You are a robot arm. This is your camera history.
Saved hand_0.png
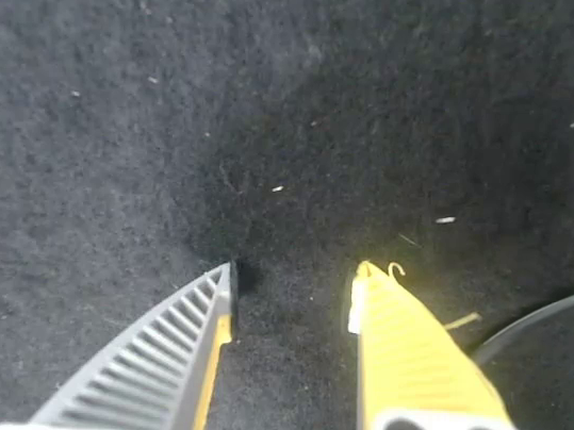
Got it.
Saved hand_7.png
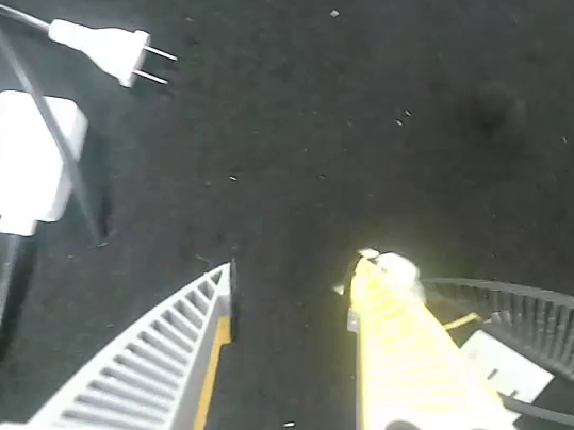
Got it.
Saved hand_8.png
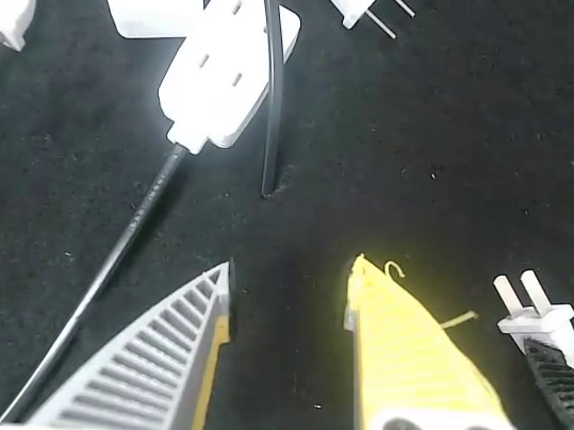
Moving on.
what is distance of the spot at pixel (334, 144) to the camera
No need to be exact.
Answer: Around 17 cm.
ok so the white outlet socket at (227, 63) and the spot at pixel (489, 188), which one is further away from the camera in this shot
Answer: The spot at pixel (489, 188).
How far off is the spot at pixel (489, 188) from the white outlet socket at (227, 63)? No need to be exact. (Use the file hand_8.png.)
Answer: Around 11 cm.
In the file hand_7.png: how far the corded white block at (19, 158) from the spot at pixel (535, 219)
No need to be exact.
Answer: Around 22 cm.
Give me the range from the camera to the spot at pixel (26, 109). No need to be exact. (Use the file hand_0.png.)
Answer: Around 10 cm.
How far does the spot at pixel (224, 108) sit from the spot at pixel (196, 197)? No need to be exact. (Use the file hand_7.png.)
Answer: Around 4 cm.
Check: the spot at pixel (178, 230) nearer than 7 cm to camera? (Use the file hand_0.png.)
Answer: Nope.
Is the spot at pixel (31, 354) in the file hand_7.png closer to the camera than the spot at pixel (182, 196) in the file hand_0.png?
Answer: Nope.
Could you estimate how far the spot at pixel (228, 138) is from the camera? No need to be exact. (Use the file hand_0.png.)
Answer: Around 10 cm.
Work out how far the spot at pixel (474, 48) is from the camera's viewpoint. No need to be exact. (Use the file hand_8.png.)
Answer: Around 19 cm.
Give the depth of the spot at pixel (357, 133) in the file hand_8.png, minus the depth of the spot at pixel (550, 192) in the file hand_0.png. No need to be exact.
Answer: 7 cm.
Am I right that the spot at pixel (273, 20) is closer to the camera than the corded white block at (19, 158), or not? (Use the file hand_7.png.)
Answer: Nope.
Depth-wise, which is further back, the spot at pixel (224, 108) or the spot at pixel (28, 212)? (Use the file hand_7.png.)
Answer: The spot at pixel (224, 108).
